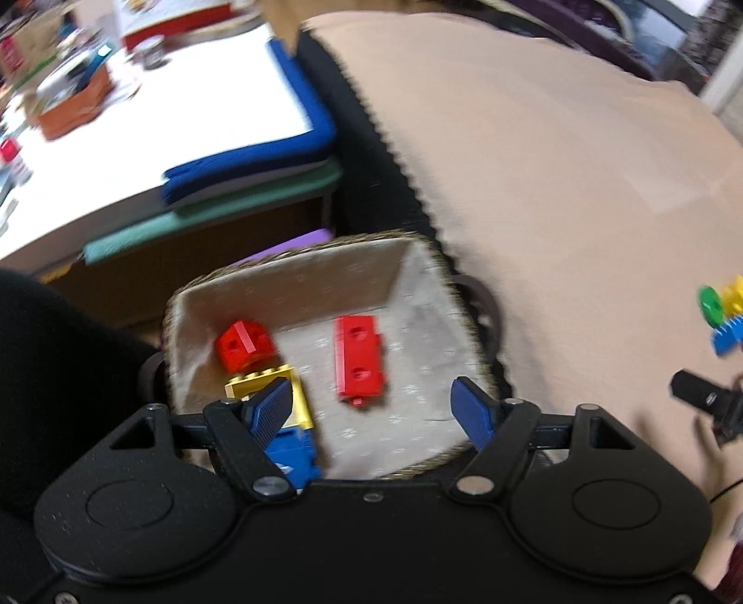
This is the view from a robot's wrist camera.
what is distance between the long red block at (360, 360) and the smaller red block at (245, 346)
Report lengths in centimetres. I'd say 10.0 cm.
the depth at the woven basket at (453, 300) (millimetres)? It's roughly 278 mm from the lens.
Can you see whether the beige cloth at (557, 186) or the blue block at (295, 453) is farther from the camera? I'd go with the beige cloth.
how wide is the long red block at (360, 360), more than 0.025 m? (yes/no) Yes
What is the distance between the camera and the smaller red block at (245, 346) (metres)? I'd say 0.283 m.
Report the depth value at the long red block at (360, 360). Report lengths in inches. It's 11.8 in away.
